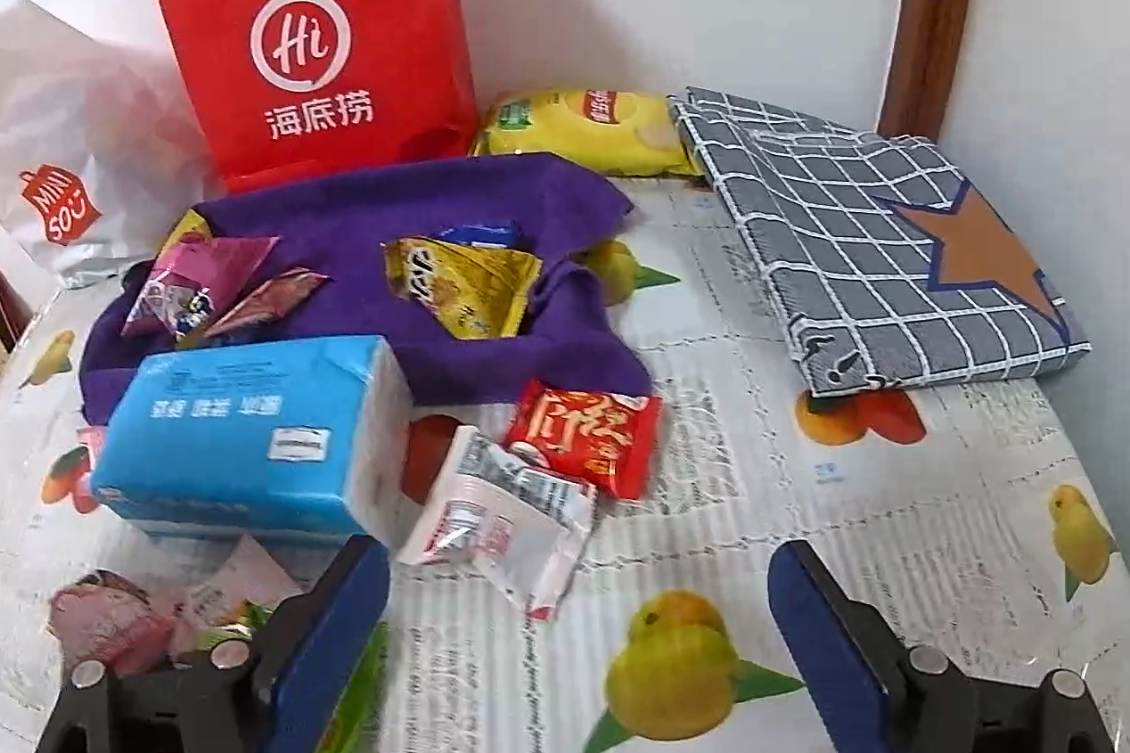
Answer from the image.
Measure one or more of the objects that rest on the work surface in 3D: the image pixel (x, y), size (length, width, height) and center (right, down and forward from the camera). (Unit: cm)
- white plastic snack packet: [526, 527], [6.4, 6.1, 2.7], [-2.5, 6.0, 21.9] cm
- red snack packet: [607, 441], [6.3, 4.6, 2.2], [0.8, 2.9, 24.8] cm

